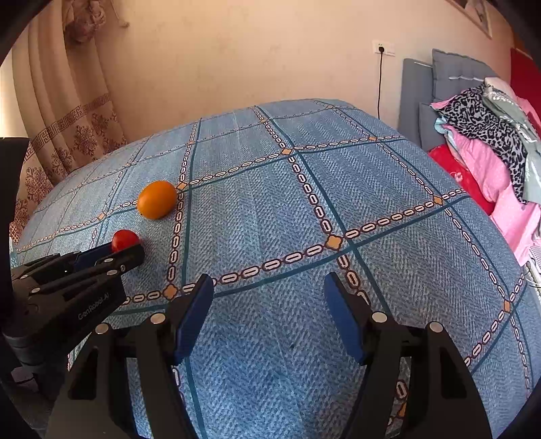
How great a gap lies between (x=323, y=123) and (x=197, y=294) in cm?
28.0

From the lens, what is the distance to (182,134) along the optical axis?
0.351 meters

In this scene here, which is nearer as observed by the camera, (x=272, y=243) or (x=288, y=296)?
(x=288, y=296)

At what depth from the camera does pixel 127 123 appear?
2.694 feet

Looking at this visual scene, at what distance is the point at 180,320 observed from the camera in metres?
0.073

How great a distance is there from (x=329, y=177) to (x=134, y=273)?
0.203 meters

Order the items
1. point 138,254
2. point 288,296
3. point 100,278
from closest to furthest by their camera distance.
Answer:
point 100,278 → point 288,296 → point 138,254

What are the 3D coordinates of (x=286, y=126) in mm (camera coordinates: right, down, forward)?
(26, -139, 278)

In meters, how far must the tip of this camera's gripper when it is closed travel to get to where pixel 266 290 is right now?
0.008

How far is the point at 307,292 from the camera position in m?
0.124

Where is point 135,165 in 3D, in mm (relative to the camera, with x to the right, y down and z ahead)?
(-223, -96, 287)

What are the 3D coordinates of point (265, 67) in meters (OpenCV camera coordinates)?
(-0.013, -0.761, 0.810)

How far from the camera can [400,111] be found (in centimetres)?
105.0

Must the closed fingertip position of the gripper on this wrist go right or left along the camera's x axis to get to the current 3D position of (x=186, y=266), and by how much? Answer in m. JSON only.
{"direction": "left", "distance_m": 0.065}

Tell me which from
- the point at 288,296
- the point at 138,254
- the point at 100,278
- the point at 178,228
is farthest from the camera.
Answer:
the point at 178,228

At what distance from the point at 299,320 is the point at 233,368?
0.162 ft

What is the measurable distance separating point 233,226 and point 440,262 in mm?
169

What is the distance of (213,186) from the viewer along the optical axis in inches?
8.34

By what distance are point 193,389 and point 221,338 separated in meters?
0.041

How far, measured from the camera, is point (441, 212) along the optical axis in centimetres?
14.5

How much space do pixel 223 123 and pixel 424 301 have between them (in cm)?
39.6

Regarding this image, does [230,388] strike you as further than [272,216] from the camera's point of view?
No

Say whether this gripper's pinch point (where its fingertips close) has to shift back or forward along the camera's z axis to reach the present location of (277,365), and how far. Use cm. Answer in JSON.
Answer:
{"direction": "back", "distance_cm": 3.3}

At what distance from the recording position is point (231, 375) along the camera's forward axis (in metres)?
0.095

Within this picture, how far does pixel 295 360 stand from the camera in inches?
3.83

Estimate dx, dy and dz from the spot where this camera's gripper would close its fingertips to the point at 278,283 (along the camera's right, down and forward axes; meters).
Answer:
(0.005, 0.003, 0.002)
